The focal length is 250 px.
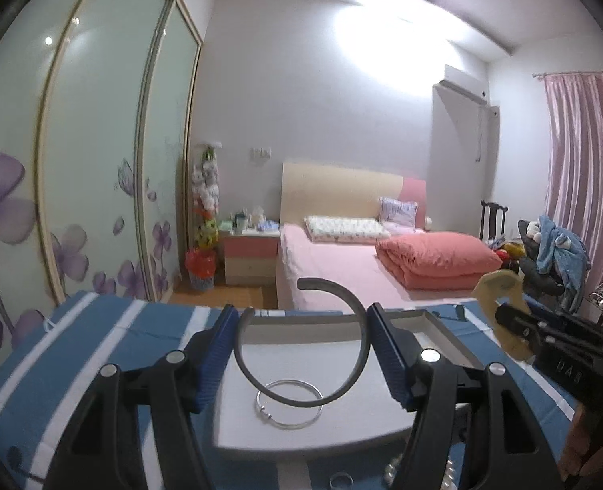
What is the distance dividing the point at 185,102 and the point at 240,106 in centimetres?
49.7

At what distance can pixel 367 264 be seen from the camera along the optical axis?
147.4 cm

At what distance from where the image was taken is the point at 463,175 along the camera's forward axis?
2.34 meters

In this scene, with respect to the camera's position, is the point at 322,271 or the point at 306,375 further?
the point at 322,271

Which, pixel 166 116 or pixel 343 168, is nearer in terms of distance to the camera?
pixel 166 116

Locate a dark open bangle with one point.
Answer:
(305, 355)

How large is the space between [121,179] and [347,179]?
5.842 feet

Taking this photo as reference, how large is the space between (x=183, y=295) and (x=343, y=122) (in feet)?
6.64

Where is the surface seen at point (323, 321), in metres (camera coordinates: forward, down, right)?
(0.350, 0.113, 0.033)

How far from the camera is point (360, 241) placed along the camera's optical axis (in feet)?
6.01

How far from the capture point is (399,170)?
2234 millimetres

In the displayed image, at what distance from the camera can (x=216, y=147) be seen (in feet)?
6.10

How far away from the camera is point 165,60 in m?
1.10

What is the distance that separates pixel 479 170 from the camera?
2363 millimetres

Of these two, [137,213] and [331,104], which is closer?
[137,213]

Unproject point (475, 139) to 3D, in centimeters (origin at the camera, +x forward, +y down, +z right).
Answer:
(224.6, -130.8, 212.5)

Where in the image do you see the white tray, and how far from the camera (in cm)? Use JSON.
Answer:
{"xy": [433, 327], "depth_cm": 34.7}

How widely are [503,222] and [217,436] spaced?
9.899ft

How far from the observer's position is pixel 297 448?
14.6 cm
